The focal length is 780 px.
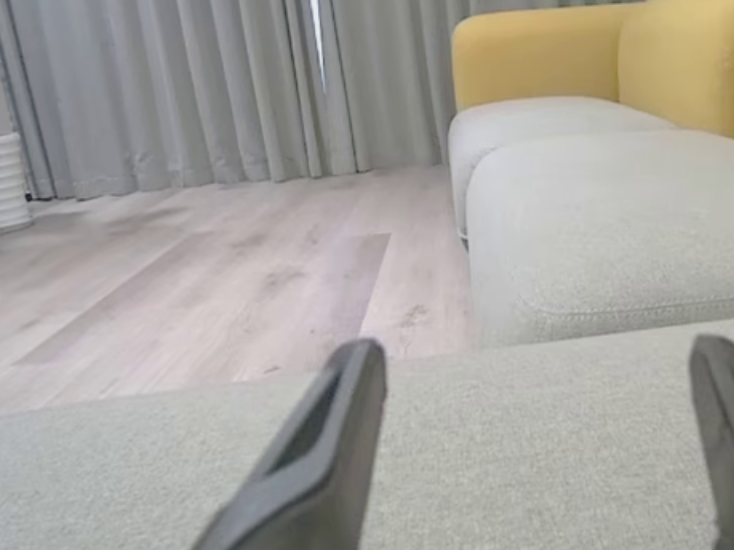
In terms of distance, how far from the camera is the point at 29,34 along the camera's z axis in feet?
12.720

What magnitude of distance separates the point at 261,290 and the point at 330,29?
1.998 m

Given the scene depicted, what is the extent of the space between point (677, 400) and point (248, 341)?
1.430 meters

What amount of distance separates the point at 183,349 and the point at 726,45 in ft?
4.490

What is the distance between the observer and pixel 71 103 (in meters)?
3.935

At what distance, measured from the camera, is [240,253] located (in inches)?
100.38

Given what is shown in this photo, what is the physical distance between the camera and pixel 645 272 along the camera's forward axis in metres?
0.713

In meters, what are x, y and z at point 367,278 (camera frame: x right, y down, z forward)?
(0.007, 0.011, 2.096)

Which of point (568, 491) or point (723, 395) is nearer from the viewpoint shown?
point (723, 395)

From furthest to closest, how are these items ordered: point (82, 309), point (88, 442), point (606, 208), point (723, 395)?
1. point (82, 309)
2. point (606, 208)
3. point (88, 442)
4. point (723, 395)

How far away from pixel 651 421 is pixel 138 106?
3.832 m

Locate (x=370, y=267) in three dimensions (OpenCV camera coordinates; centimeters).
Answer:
(1.6, -1.9, 218.5)

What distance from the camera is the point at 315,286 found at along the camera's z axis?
2.096 meters

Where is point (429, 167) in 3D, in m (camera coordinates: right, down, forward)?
(0.308, -0.518, 3.802)

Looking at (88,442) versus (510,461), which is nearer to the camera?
(510,461)

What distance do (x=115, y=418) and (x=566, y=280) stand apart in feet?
1.385

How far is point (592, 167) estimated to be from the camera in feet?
3.874

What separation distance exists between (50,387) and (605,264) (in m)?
1.269

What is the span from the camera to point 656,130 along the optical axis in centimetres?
168.5

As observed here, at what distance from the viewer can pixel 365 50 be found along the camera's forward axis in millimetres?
3752

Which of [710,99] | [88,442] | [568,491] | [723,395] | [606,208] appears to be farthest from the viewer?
[710,99]

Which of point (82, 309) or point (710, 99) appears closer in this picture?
point (710, 99)

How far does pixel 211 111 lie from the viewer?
12.761ft
